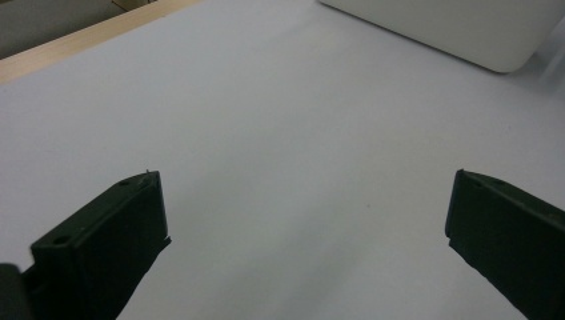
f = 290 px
the point at (519, 268) or the point at (519, 136) nearer to camera
Format: JSON
Answer:
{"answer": "point at (519, 268)"}
the point at (79, 46) or the point at (313, 96) nearer to camera
Format: JSON
Answer:
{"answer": "point at (313, 96)"}
the point at (232, 303) or the point at (115, 243) nearer to camera
Format: JSON
Answer:
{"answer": "point at (115, 243)"}
Next, the distance between the point at (79, 46) and the point at (115, 243). Measure in millimeters. Format: JSON
Answer:
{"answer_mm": 416}
Judge whether the point at (275, 31) lies more than 200mm away from the camera. Format: JSON
Answer:
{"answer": true}
Compute the norm of the vector from the point at (519, 268) to the point at (519, 136). Measure in millimeters. Format: JSON
Answer:
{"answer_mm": 242}
Not the pixel distance, the real one: how far is the point at (275, 31) from the point at (232, 303), in millimeters? Format: JSON
Answer:
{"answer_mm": 313}
